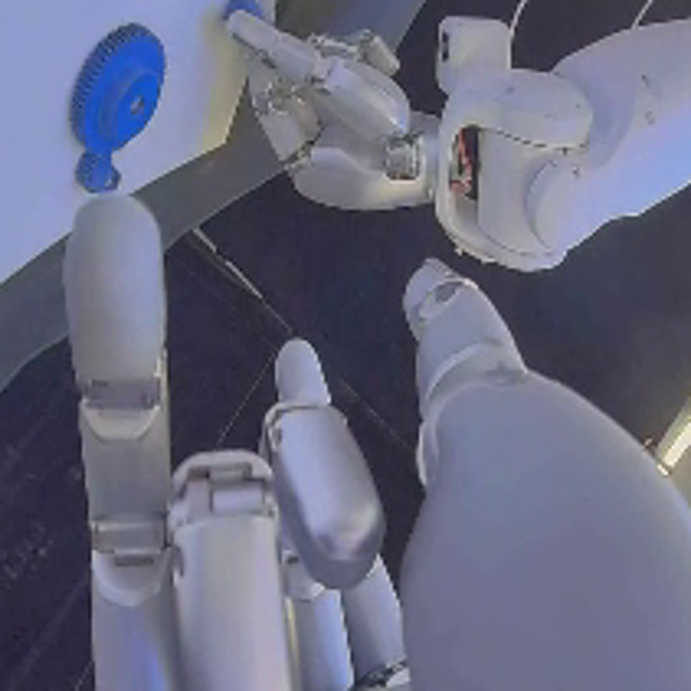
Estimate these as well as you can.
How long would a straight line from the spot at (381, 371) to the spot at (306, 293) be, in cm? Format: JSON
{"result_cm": 23}
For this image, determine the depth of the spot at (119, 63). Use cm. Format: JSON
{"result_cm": 20}
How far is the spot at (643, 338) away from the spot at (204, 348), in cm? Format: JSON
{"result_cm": 106}
